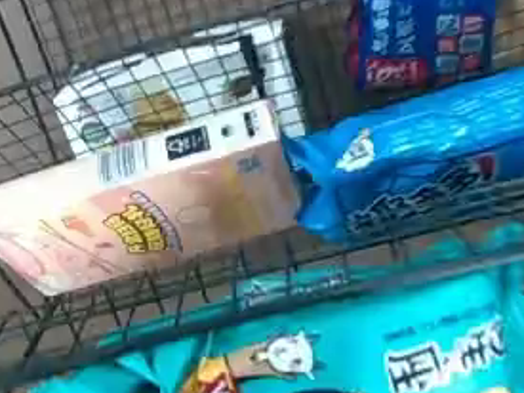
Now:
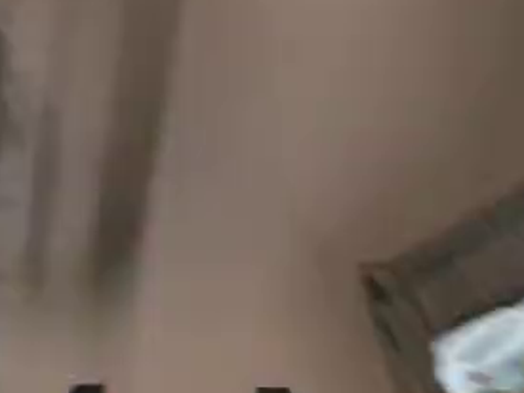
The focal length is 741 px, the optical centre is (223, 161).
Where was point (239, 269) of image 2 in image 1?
out of view
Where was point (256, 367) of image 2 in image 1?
out of view
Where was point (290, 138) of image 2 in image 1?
out of view
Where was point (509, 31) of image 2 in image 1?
out of view
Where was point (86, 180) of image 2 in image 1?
out of view
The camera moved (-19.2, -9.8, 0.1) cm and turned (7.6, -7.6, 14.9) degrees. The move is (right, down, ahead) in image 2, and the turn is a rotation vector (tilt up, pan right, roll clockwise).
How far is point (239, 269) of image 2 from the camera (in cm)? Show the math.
Same point in image 1: out of view, so can't triangulate
Depth by eye ≈ 55.5 cm
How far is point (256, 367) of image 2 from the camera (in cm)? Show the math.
Same point in image 1: out of view, so can't triangulate
Depth by eye ≈ 56.8 cm
